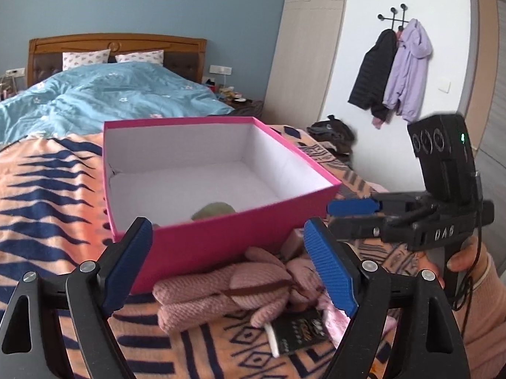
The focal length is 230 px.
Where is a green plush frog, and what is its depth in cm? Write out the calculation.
Location: (214, 208)
Endpoints: (194, 213), (232, 206)
Size in the image = sqrt((232 - 194)^2 + (213 - 206)^2) = 39 px
Physical size ≈ 4.9 cm
Distance from the camera = focal length * physical size / size in the image = 230 * 4.9 / 39 = 28.9 cm
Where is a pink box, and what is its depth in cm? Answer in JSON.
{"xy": [220, 243], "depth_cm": 21.8}
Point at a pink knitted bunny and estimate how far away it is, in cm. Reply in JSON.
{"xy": [227, 291], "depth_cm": 20.1}
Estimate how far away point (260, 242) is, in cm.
25.8
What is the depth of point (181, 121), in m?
0.391
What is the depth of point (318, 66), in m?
1.890
